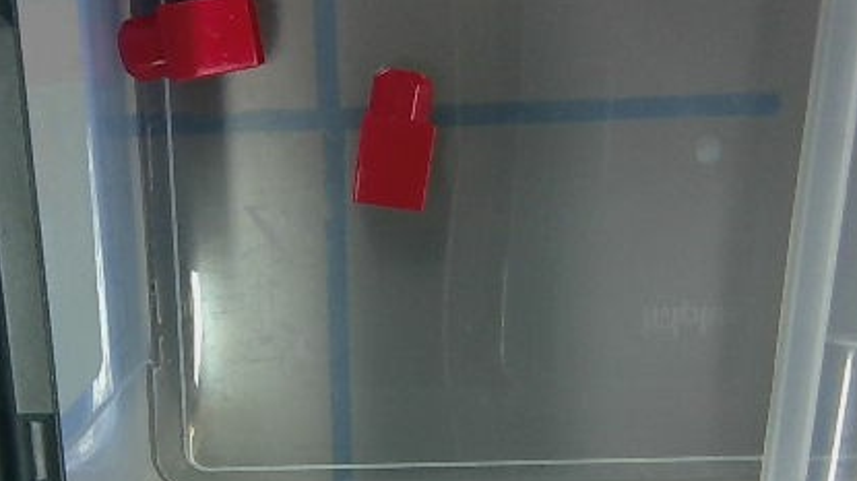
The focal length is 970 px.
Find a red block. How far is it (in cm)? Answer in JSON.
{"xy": [395, 141], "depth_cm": 41.2}
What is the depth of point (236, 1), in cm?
39.2
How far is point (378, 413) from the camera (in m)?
0.48
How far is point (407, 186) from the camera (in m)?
0.42
